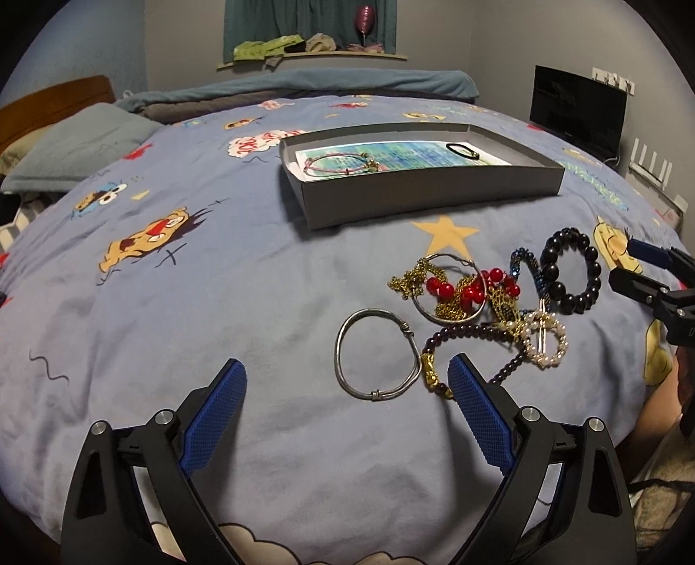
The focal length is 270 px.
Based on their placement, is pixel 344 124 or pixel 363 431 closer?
pixel 363 431

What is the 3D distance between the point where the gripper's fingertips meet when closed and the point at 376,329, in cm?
2.2

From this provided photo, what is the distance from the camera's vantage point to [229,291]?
138mm

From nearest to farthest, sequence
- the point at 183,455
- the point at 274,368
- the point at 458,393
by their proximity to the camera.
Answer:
1. the point at 183,455
2. the point at 458,393
3. the point at 274,368

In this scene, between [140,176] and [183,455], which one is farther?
[140,176]

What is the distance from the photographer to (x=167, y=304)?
12.7 centimetres

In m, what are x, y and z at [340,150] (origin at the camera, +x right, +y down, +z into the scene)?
(-0.009, -0.174, 0.310)

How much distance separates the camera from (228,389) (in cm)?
9.1

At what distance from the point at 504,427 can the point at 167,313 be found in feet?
0.530

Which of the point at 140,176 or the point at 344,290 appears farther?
the point at 140,176

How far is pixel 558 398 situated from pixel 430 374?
0.088 meters

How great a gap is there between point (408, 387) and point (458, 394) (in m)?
0.030

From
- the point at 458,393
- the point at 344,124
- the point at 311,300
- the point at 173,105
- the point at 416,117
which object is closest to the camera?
the point at 458,393

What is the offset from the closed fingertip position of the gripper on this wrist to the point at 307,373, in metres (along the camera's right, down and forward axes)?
(-0.018, 0.006, -0.010)

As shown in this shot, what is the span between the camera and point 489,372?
12.7cm

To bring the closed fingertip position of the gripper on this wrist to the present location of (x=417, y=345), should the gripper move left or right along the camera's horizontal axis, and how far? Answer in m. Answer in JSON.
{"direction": "right", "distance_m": 0.037}

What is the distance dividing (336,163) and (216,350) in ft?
0.814

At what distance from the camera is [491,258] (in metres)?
0.171

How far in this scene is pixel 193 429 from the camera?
62 mm

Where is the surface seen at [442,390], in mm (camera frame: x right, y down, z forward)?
(47, 51, 120)

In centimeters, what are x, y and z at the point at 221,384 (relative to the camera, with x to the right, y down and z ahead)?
(-4.7, 3.6, 8.8)

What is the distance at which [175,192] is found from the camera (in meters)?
0.263

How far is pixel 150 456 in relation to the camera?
0.147ft

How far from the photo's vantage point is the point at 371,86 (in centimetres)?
97.4

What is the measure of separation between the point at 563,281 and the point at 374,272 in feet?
0.519

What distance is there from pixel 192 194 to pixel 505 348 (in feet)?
1.080

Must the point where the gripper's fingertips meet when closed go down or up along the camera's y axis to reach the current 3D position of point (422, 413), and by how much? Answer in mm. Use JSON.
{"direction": "down", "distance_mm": 25}
